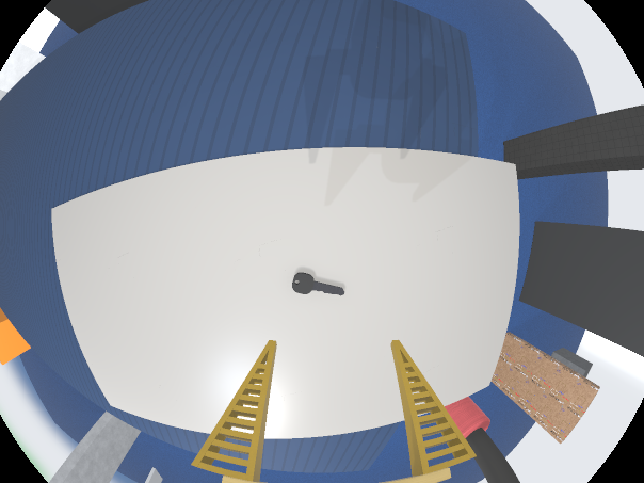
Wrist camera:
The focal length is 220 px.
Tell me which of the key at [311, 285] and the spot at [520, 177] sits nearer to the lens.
I'd say the key at [311, 285].

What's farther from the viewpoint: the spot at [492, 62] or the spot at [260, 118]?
The spot at [492, 62] is farther.

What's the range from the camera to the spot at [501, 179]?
It's roughly 21.3cm from the lens.

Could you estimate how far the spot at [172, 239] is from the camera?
18.5cm from the camera.

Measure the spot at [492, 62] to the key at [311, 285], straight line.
Straight line: 206.4cm.

